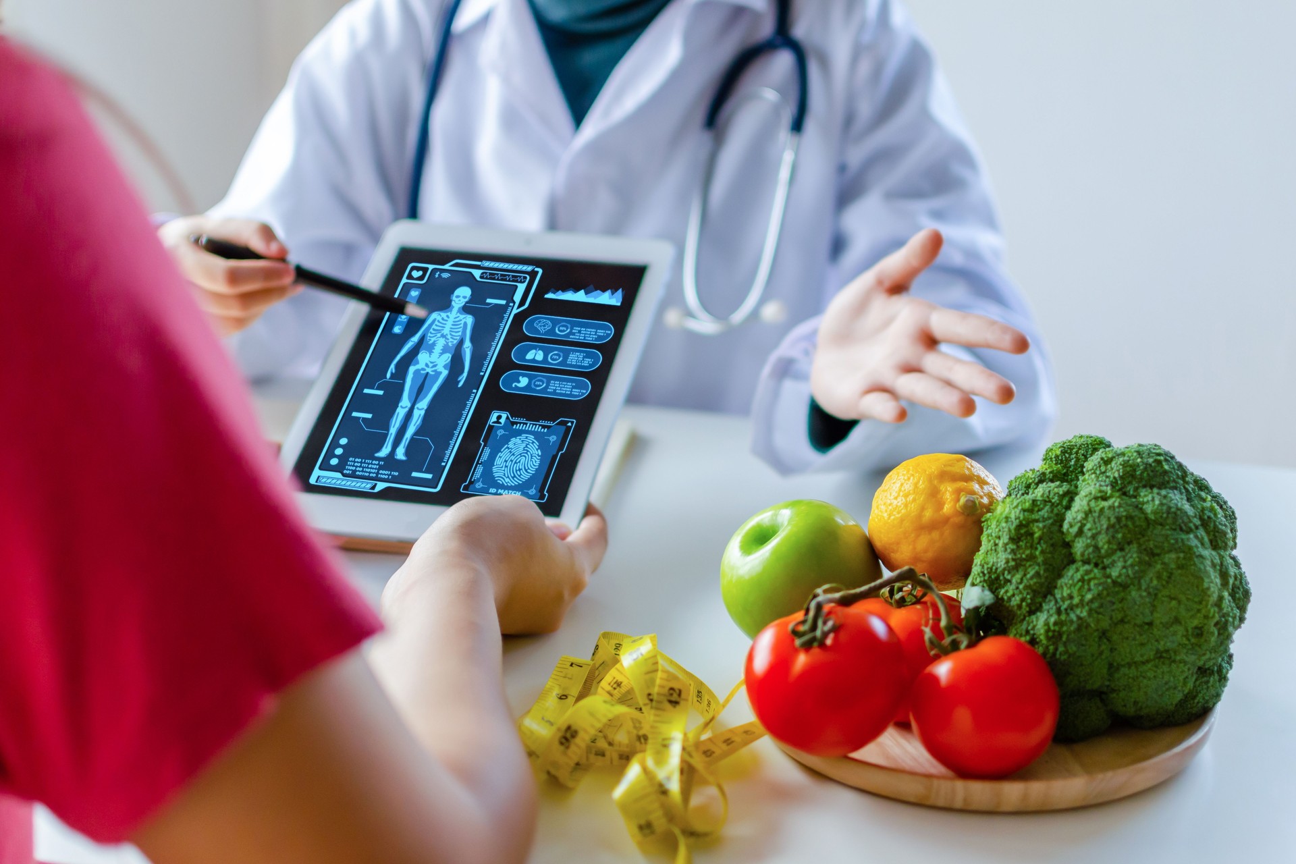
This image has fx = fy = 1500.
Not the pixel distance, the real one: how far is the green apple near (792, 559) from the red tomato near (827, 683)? 0.104 m
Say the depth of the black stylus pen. 0.912 m
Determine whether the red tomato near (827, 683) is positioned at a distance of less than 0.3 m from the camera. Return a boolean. False
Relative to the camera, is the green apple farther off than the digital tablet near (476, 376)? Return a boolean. False
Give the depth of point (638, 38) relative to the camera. 1.192 m
